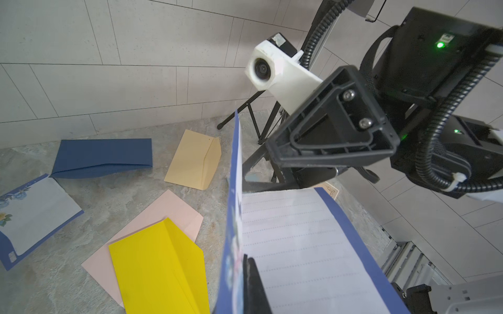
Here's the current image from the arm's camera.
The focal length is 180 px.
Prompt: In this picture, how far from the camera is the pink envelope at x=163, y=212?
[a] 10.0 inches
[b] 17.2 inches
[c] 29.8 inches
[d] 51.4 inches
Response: [b]

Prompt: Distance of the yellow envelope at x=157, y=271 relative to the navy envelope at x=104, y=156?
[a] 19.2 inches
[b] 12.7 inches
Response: [b]

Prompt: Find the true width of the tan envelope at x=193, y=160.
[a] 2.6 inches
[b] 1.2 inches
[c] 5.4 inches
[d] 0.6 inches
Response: [c]

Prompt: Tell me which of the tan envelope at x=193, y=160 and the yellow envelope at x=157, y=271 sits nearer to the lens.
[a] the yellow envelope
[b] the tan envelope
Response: [a]

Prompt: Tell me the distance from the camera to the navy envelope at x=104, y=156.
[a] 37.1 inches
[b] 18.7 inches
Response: [b]

